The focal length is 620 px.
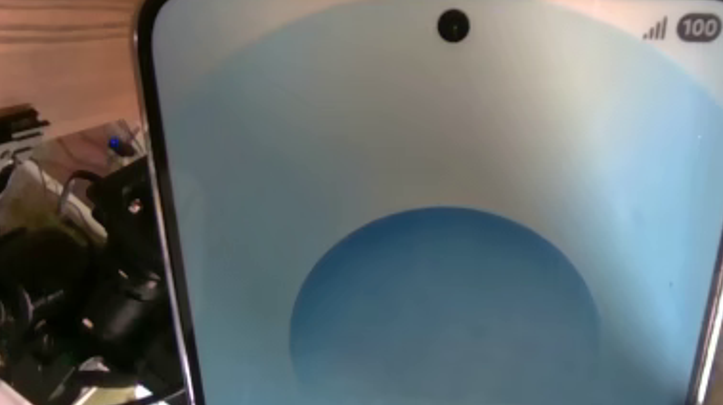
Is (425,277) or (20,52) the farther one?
(20,52)

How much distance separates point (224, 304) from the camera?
0.269 ft

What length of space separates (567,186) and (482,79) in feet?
0.054

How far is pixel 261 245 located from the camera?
3.13 inches

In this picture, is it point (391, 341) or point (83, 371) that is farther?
point (83, 371)

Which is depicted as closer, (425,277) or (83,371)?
(425,277)

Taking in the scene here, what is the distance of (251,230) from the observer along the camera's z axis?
0.079 meters

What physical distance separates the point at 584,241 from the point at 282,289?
3.9cm

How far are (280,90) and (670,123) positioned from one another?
0.045 meters

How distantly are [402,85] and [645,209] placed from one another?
33mm

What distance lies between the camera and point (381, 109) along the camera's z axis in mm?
72

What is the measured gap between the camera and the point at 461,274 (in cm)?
7.7

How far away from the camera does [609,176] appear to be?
0.233 feet

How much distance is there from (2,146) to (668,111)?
1.929 ft

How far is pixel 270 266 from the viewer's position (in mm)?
80

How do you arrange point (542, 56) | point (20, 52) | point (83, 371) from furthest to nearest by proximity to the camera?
point (20, 52) → point (83, 371) → point (542, 56)

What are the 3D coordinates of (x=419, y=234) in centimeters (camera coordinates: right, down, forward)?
(0.7, 0.4, 7.6)

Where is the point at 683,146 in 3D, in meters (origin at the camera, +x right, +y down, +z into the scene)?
(0.038, -0.007, 0.069)

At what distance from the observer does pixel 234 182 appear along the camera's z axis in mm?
78

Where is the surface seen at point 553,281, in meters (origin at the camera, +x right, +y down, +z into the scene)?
(0.024, 0.010, 0.076)

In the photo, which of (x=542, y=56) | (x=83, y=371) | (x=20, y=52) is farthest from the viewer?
(x=20, y=52)

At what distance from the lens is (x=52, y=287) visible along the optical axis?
450mm
